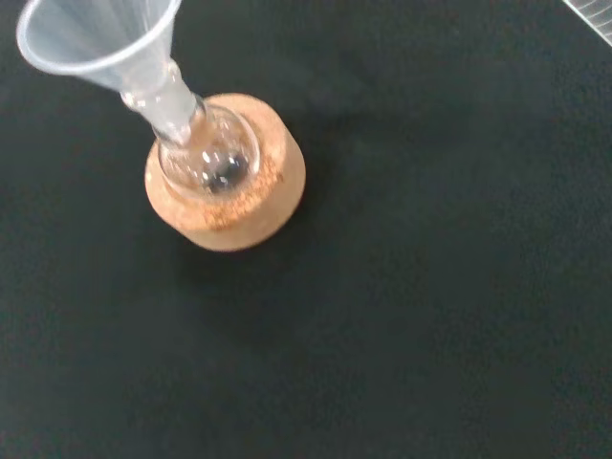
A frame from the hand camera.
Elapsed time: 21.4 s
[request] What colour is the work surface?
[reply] Very dark, nearly black
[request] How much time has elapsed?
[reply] The elapsed time is 21.4 s.
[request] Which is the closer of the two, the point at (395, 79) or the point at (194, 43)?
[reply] the point at (395, 79)
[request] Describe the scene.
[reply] A small round glass flask sits in a cork ring on a dark, mostly empty surface. A translucent funnel is set in the flask's neck and leans toward the upper left. Part of a pale, ridged object shows in the top right corner.
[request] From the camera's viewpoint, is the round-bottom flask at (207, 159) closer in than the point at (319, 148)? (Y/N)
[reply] Y
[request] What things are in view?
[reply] Funnel, glass flask, cork ring, dark surface, pale ridged object
